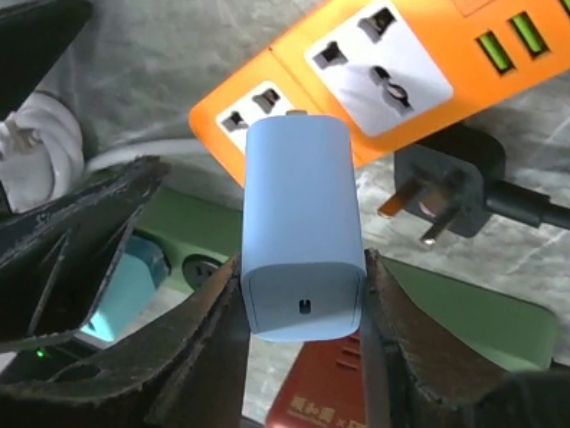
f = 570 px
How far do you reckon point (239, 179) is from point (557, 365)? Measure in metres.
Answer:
The distance is about 0.166 m.
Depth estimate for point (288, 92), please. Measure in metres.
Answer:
It's 0.180 m away.
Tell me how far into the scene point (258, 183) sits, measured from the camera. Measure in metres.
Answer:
Roughly 0.131 m.
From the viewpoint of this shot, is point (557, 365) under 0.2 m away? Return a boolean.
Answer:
False
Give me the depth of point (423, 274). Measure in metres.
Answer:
About 0.251 m from the camera.
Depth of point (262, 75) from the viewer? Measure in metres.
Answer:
The camera is 0.180 m from point (262, 75).
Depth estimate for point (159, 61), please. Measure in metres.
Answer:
Point (159, 61) sits about 0.242 m away.
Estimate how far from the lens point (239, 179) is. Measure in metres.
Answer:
It's 0.218 m away.
